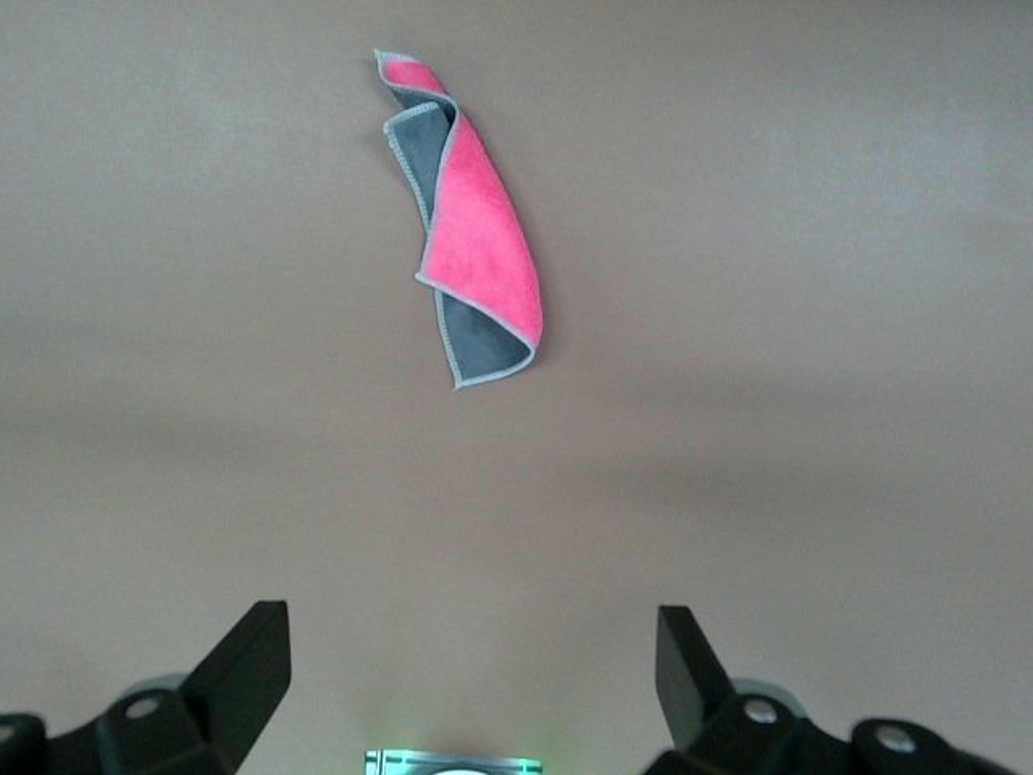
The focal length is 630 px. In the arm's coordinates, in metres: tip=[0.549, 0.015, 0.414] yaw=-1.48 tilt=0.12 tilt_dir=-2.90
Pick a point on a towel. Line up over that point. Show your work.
Towel: pixel (478, 267)
Going straight down, the gripper lands at: (494, 350)
Gap right in the image ~ -0.011 m
Gap up in the image ~ 0.073 m
Image right, in the arm's axes = (cos(yaw), sin(yaw)) = (cos(-1.48), sin(-1.48)) = (0.091, -0.996)
Image up, in the arm's axes = (-sin(yaw), cos(yaw)) = (0.996, 0.091)
Move = gap right * image right + gap up * image up = -0.011 * (0.091, -0.996) + 0.073 * (0.996, 0.091) = (0.072, 0.018) m
Target = tip + move = (0.549, 0.015) + (0.072, 0.018) = (0.621, 0.033) m
Distance to move = sqrt(0.072**2 + 0.018**2) = 0.074 m
Lined up to begin with (within 0.02 m)? 0.074 >= 0.02, so no
